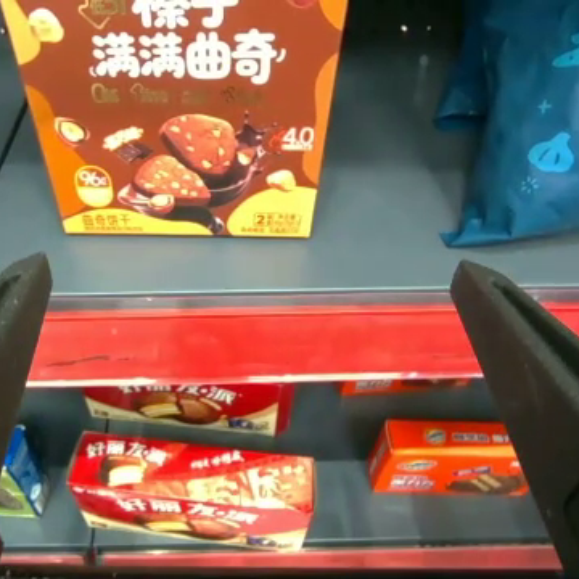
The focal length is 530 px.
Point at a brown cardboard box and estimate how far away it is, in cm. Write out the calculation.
Location: (180, 113)
Edges: (32, 119), (328, 119)
Apparent size = 328 − 32 = 296 px
Physical size ≈ 13.2 cm
Depth = focal length × physical size / apparent size = 530 × 13.2 / 296 = 23.6 cm
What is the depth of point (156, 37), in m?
0.207
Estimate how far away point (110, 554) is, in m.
0.551
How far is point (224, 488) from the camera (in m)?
0.489
